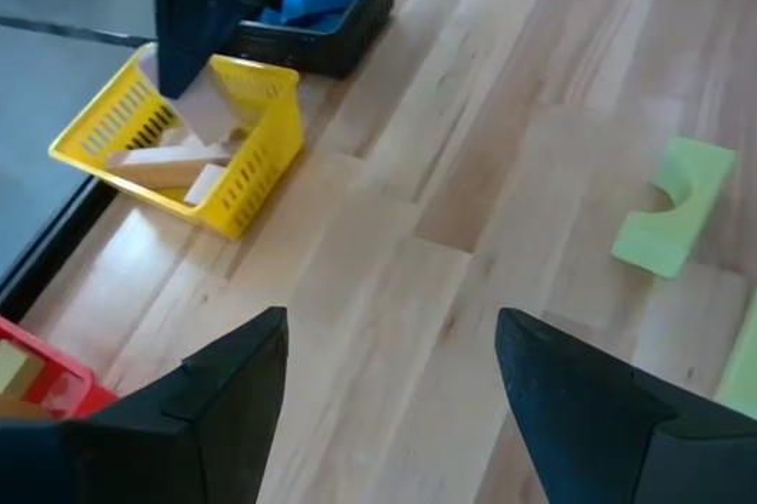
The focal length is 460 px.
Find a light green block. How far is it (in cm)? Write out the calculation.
Position in the image: (659, 234)
Edges: (643, 265), (705, 143)
Size in the image = sqrt((705 - 643)**2 + (265 - 143)**2) = 137 px
Actual size ~ 6.7 cm
Depth = focal length * actual size / size in the image = 460 * 6.7 / 137 = 22.5 cm
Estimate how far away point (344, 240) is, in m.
0.288
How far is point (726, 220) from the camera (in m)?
0.232
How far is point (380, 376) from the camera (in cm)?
24.2
